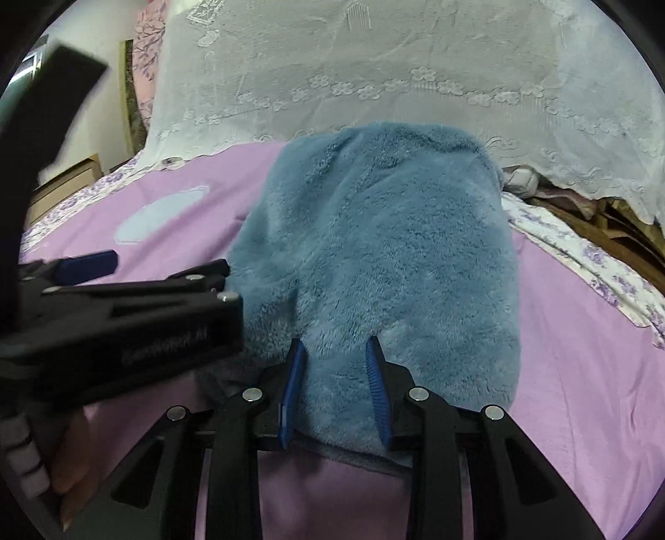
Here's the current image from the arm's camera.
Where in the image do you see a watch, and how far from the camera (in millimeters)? I don't see a watch.
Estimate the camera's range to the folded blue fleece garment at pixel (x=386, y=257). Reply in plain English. From where the picture was taken, the folded blue fleece garment at pixel (x=386, y=257) is about 118 mm away.
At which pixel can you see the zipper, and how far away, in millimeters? The camera can't see the zipper from here.
